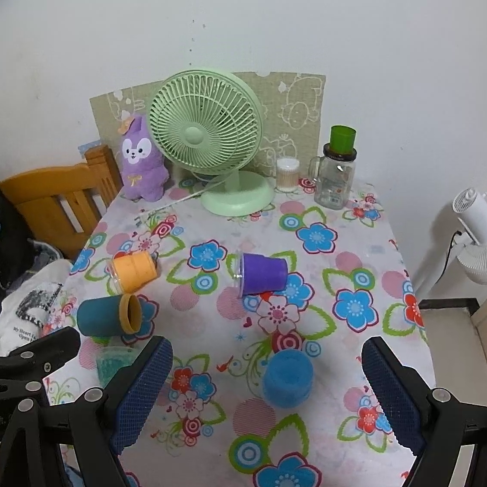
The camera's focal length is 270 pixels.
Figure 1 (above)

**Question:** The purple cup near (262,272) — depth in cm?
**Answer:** 40.6 centimetres.

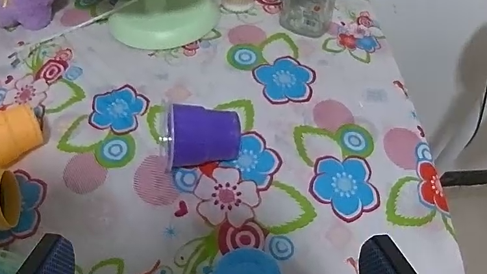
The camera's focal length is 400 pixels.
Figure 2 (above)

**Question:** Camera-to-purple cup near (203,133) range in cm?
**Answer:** 40.2 centimetres.

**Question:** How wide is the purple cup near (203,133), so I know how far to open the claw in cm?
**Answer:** 7.8 centimetres.

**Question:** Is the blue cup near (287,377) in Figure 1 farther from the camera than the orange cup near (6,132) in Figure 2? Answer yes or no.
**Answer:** No.

